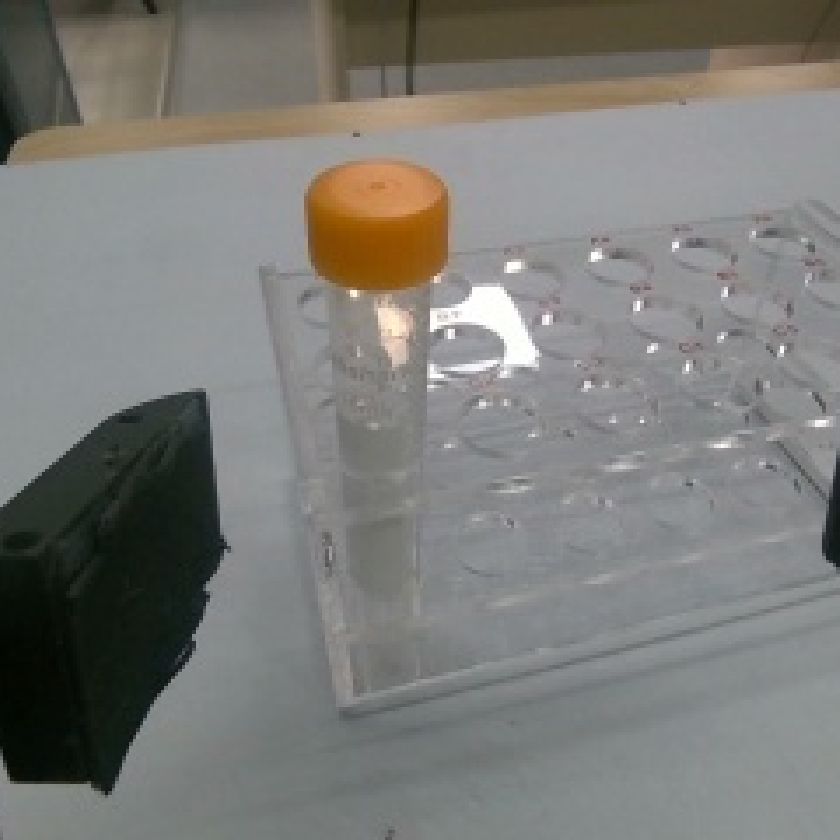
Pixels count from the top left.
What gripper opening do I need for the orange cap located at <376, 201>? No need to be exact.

2 centimetres.

